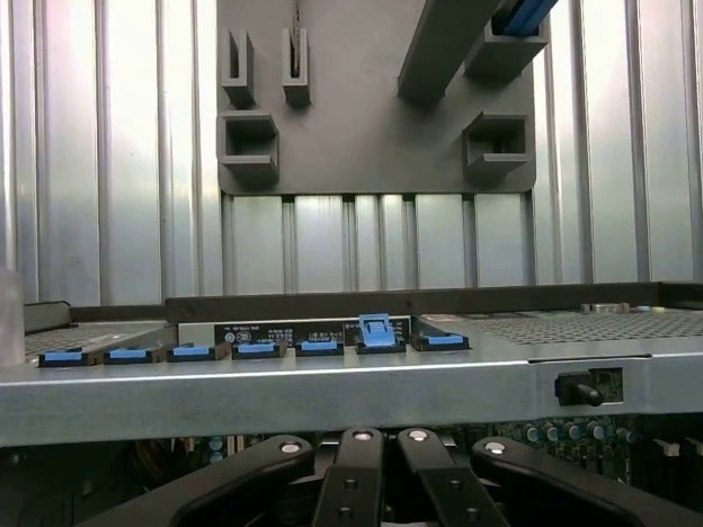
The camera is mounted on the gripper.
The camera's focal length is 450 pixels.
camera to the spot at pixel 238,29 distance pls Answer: 29.1 centimetres
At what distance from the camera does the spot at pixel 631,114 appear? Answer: 30.4 centimetres
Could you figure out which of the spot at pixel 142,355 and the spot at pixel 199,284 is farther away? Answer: the spot at pixel 199,284
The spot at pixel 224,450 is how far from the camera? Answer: 26.0 centimetres
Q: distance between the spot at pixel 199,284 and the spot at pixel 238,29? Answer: 16.9 centimetres
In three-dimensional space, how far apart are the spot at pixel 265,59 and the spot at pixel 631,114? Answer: 25.2 centimetres
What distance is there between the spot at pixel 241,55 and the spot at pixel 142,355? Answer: 20.2 centimetres
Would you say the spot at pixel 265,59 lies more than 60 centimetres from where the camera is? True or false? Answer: false
